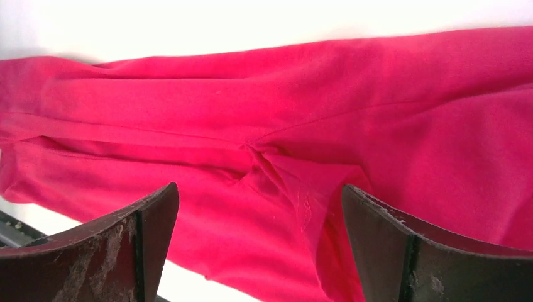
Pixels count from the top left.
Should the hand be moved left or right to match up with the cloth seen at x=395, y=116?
right

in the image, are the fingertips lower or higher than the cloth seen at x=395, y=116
lower

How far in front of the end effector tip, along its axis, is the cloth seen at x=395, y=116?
roughly 0.049 m

